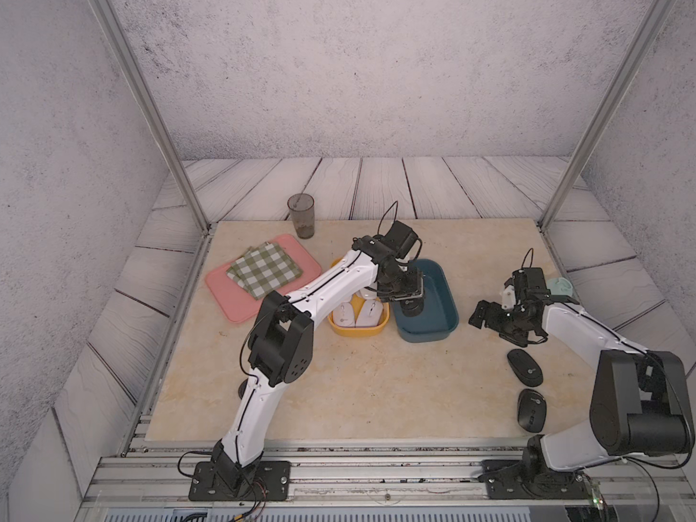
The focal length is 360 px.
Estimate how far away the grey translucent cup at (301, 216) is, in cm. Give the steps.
True size ≈ 15.0 cm
Edges: (301, 193), (301, 238)
Size in pixels = 238 − 193 = 45 px
Distance from the camera = focal length × true size / size in pixels = 360 × 15.0 / 45 = 120.0 cm
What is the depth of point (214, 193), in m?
1.185
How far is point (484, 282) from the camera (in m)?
1.087
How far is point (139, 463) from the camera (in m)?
0.782
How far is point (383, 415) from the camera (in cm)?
83.5
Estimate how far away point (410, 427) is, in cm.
82.5
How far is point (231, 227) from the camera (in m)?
1.259
